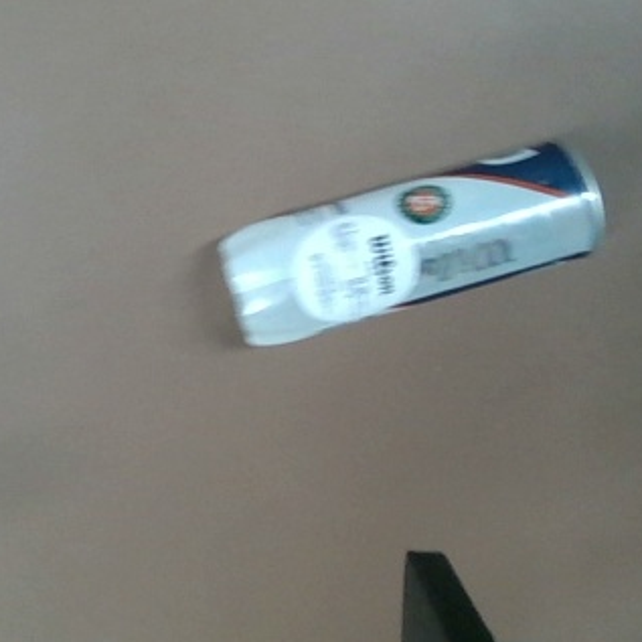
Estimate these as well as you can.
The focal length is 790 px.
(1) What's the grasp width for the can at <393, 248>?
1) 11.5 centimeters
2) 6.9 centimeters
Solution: 2
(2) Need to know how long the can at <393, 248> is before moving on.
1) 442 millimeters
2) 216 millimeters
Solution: 2
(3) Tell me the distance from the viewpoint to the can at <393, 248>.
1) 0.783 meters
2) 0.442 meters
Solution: 2
